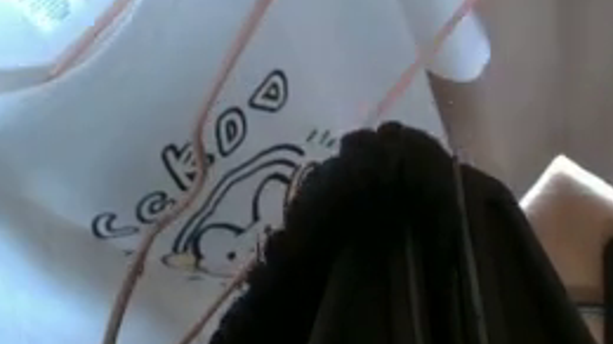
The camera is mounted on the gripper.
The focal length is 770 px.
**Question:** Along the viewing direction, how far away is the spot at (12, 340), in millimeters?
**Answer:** Around 460 mm.

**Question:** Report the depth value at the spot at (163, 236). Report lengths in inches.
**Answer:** Around 20.7 in.

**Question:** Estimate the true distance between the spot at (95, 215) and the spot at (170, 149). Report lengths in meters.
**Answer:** Around 0.060 m.

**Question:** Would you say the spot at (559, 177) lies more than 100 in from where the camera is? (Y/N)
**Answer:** N.

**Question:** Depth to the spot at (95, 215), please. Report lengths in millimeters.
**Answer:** Around 471 mm.

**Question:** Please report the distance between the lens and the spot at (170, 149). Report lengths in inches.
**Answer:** Around 19.0 in.

